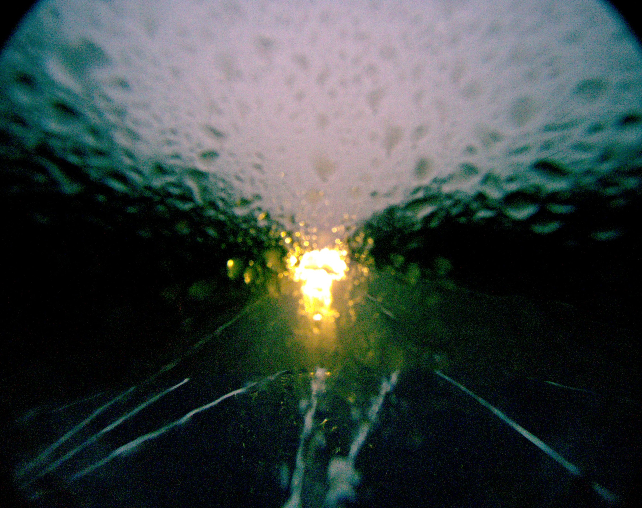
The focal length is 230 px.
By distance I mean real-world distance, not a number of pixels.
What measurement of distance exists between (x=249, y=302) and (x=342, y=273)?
1176 cm

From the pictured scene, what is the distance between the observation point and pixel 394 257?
3273cm

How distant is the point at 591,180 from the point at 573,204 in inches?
46.6

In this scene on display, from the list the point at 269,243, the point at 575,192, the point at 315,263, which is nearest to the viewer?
the point at 575,192

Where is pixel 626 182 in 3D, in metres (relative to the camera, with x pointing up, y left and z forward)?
(2.52, -10.34, 7.67)

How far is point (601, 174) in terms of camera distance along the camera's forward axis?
893 cm

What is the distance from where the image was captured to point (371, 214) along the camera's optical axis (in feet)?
199

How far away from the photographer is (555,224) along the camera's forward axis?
10.4 m

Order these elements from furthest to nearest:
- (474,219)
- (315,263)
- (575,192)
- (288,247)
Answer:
1. (288,247)
2. (315,263)
3. (474,219)
4. (575,192)

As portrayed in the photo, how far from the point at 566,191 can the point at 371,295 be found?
1000 centimetres

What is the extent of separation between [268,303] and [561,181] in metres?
14.6

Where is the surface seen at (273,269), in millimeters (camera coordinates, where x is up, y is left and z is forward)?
(-1813, 6673, 30769)

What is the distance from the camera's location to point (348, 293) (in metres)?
9.38

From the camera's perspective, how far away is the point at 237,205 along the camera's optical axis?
4933 cm

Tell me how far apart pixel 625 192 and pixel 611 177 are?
1121mm

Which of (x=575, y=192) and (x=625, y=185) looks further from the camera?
(x=575, y=192)

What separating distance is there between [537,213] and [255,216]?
58037 mm

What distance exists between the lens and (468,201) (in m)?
17.8

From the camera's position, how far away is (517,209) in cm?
1275

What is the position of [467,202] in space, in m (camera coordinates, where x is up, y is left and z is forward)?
(4.53, -12.24, 19.02)

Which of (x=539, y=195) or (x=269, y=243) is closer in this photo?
(x=539, y=195)

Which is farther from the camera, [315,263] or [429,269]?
[315,263]

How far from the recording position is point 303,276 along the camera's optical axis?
9.13 ft
